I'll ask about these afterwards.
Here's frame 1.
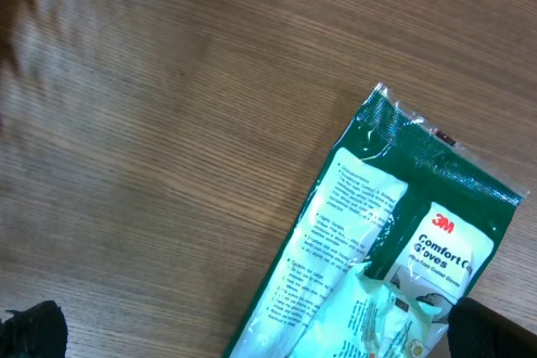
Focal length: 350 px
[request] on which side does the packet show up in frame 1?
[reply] right
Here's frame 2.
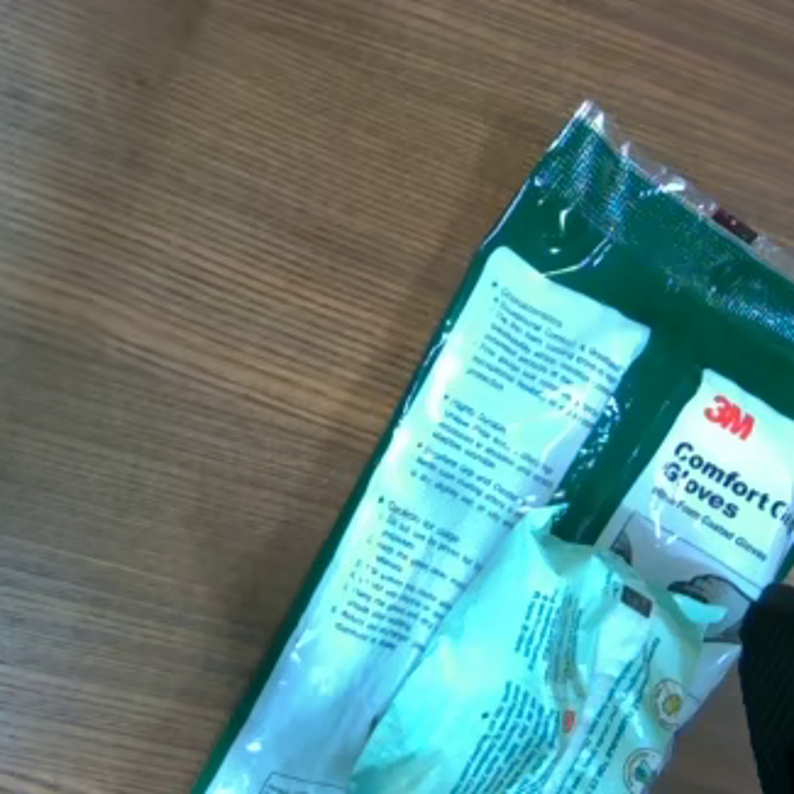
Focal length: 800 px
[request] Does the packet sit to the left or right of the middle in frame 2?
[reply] right
